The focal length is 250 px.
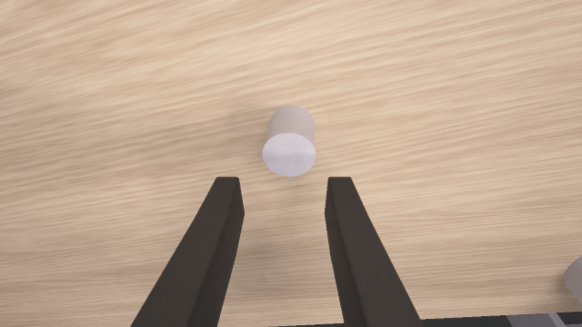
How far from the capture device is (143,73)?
114 millimetres

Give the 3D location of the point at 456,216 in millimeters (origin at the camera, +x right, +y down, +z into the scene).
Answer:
(105, 34, 160)

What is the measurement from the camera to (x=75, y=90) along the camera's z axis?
12.1cm

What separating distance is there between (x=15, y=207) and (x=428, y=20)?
27.1cm

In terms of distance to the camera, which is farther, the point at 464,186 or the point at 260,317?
the point at 260,317

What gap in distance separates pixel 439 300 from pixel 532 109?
0.184m

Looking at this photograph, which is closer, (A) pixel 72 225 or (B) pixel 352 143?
(B) pixel 352 143

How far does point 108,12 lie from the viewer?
100 mm

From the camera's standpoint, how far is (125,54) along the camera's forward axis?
109 mm

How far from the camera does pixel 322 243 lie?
18.4 cm

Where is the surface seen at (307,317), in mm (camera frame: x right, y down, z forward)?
(17, 159, 260)

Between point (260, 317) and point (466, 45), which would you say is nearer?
point (466, 45)

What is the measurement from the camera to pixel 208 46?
0.106 meters

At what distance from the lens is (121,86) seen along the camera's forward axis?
0.119 metres

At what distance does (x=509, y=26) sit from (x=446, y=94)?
0.031m

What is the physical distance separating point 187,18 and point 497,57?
0.412 ft

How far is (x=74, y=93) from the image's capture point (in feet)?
0.400
